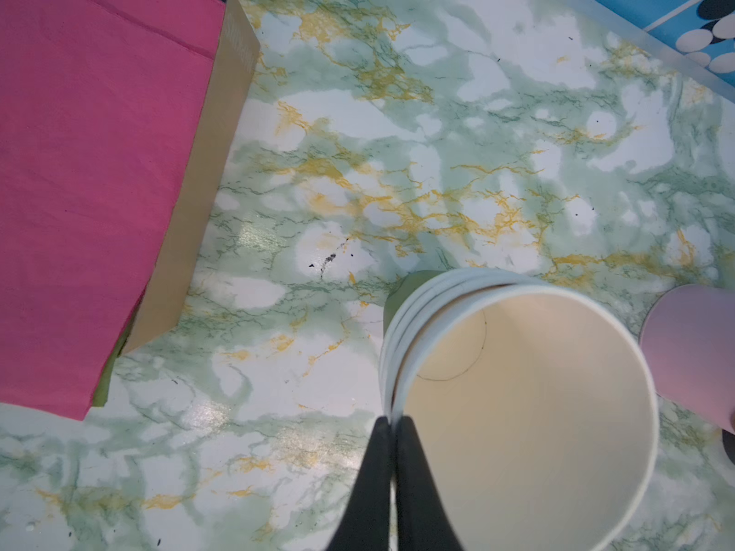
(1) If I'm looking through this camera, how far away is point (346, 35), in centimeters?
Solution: Point (346, 35) sits about 22.4 cm away.
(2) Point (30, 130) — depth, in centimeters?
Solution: Estimated at 17.2 cm.
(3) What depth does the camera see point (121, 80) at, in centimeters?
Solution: About 17.5 cm from the camera.
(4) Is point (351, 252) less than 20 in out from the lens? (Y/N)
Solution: Y
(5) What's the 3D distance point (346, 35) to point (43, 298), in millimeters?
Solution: My estimate is 243 mm.
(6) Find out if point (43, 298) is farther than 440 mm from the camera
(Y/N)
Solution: N
